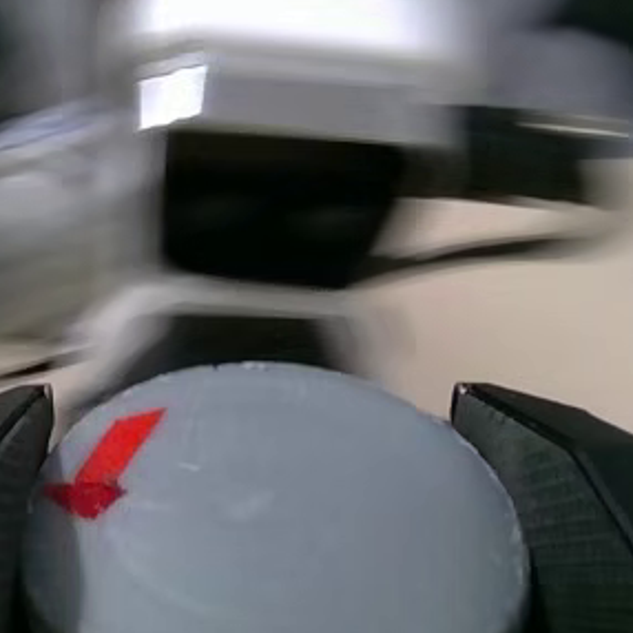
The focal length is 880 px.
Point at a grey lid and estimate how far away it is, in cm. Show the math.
Pixel: (275, 596)
Endpoints: (28, 552), (520, 609)
Span in the image = sqrt((520 - 28)^2 + (609 - 552)^2) = 495 px
Physical span ≈ 4.3 cm
Depth = focal length * physical span / span in the image = 880 * 4.3 / 495 = 7.6 cm
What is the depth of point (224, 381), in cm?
9.4
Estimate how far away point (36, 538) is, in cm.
7.9
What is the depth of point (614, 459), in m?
0.075
